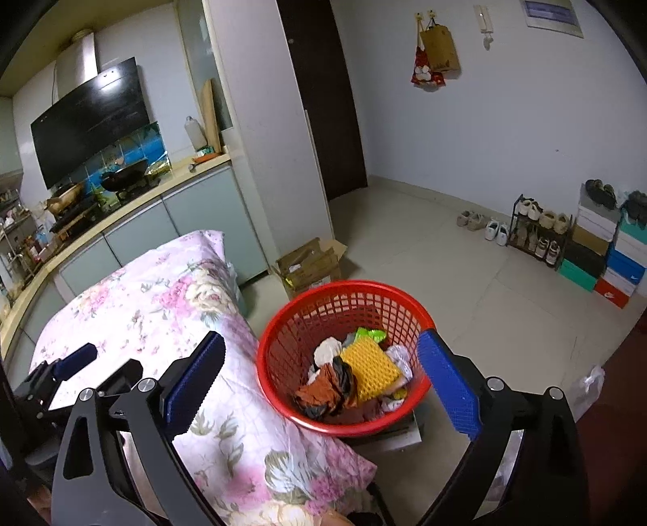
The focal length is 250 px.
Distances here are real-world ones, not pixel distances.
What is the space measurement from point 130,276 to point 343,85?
222.5 cm

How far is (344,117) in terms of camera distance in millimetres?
1973

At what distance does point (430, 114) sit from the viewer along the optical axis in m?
1.467

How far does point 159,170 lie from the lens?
50.65 inches

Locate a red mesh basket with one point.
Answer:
[283,336]

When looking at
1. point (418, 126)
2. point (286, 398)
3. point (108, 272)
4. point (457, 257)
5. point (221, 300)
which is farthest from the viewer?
point (418, 126)

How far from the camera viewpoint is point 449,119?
1.369 meters

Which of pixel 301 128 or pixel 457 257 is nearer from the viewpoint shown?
pixel 301 128

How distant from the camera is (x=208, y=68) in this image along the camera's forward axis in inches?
31.06

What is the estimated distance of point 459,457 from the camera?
0.538 m

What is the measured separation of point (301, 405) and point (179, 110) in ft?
5.826

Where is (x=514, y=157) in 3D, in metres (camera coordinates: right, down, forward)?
(1.236, -0.695, 1.115)

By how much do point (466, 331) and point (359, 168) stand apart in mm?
1883

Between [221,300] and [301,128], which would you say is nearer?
[221,300]

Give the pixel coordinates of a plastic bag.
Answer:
(590,384)

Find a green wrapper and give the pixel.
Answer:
(370,334)

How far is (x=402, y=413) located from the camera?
0.187 meters

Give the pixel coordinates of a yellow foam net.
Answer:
[370,364]

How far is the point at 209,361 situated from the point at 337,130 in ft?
7.534

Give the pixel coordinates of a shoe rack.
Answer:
[542, 231]

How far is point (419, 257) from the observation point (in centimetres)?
137.4

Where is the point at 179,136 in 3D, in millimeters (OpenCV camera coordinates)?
(-943, -860, 1294)

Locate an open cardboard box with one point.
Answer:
(309, 261)
